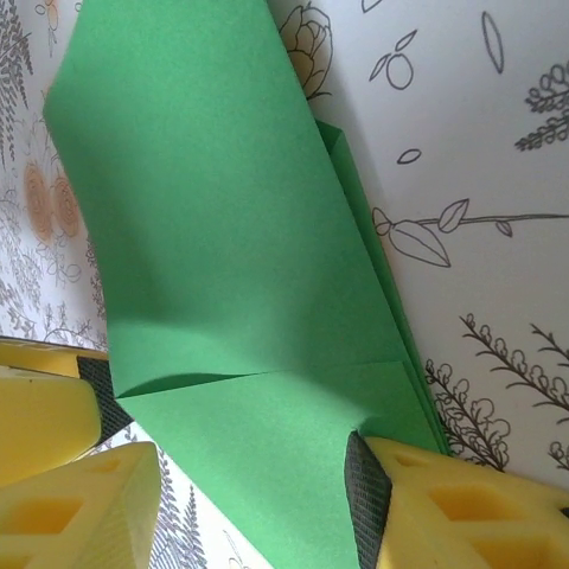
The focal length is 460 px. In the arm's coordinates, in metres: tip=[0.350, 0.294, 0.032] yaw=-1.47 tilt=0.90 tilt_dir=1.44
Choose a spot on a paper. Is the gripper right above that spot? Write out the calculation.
Paper: at (213, 237)
Spot straight below the gripper: (305, 435)
Offset right in the image ≈ -0.026 m
Offset up in the image ≈ 0.041 m
Image right, in the arm's axes = (cos(yaw), sin(yaw)) = (cos(-1.47), sin(-1.47)) = (0.101, -0.995)
Image up, in the arm's axes = (-sin(yaw), cos(yaw)) = (0.995, 0.101)
Move = offset right × image right + offset up × image up = -0.026 × (0.101, -0.995) + 0.041 × (0.995, 0.101) = (0.038, 0.030) m
Goal = tip + move = (0.350, 0.294) + (0.038, 0.030) = (0.388, 0.324) m
Length of the move = √(0.038² + 0.030²) = 0.048 m
Lined up (within 0.02 m)? 0.048 ≥ 0.02, so no
